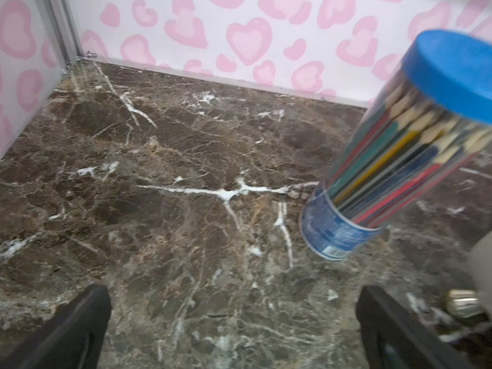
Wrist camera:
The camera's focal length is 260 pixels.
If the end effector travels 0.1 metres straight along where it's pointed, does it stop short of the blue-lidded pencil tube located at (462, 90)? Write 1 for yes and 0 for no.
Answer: 0
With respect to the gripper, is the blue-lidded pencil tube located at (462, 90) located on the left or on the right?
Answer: It's right for the blue-lidded pencil tube located at (462, 90).
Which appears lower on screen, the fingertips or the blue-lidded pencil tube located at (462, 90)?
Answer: The fingertips are lower in the photo.
